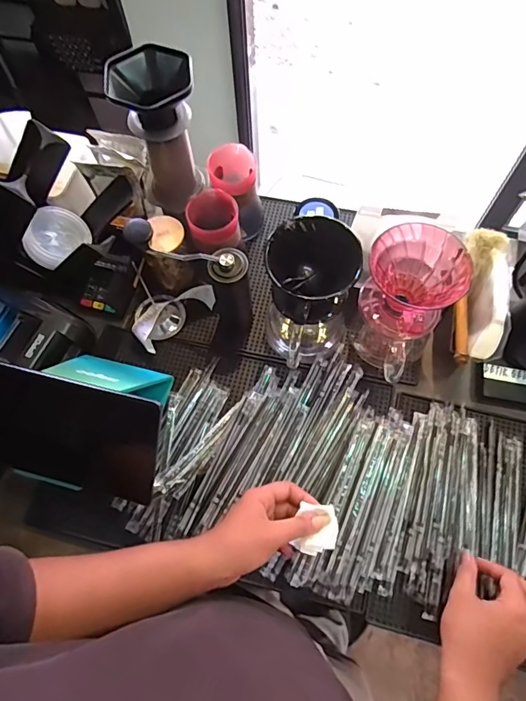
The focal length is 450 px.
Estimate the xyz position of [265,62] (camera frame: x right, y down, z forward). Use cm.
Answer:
(1.3, -144.0, 224.4)

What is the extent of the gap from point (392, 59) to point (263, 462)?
2496 mm

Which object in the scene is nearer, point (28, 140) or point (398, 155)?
point (28, 140)

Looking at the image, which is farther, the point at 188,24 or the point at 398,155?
the point at 398,155

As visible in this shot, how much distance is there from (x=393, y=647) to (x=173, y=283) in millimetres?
1161

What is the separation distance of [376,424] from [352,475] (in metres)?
0.077

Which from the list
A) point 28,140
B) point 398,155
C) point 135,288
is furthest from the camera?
point 398,155

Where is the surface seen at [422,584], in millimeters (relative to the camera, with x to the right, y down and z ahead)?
(191, 281, 538)

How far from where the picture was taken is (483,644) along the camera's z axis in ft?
1.424

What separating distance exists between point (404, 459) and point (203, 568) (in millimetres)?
299

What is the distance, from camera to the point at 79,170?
2.245 ft

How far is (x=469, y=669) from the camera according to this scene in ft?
1.400

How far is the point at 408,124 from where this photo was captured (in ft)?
6.736

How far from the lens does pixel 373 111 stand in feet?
6.884

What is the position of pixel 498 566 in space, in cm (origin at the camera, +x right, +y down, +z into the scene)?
(26.7, 24.5, 50.9)

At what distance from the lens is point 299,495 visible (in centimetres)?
50.6

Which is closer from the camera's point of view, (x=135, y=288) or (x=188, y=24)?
(x=135, y=288)

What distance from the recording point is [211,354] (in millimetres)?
669

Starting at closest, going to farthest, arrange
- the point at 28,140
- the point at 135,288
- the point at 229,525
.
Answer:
the point at 229,525
the point at 28,140
the point at 135,288

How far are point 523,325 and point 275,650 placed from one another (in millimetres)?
484

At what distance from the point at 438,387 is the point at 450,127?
182.8cm

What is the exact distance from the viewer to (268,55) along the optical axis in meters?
2.291

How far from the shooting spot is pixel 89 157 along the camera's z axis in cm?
73.9
